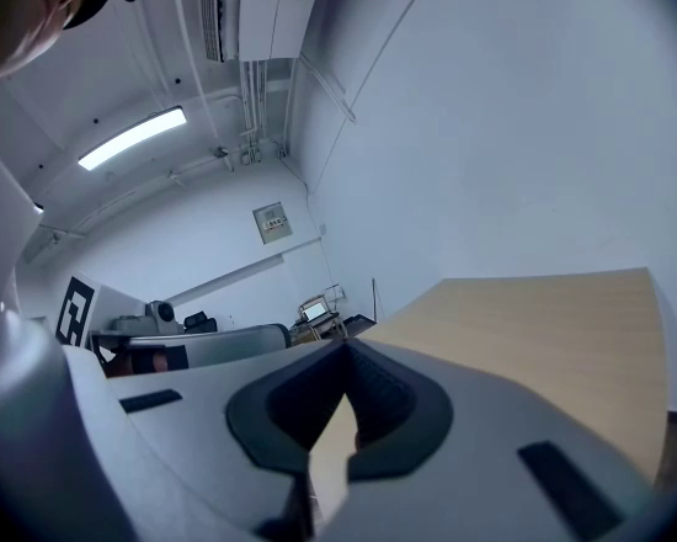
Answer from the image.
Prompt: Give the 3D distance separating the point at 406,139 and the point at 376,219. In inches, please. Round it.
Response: I get 28 inches.

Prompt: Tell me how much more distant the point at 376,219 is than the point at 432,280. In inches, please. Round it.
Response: 12 inches more distance.

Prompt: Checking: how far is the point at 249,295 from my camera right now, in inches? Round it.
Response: About 108 inches.

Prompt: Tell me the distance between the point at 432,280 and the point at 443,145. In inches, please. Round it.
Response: It comes to 32 inches.

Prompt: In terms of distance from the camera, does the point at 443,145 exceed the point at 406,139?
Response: No

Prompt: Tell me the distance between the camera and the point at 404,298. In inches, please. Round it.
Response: Close to 63 inches.

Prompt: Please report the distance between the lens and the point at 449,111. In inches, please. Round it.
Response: Roughly 22 inches.

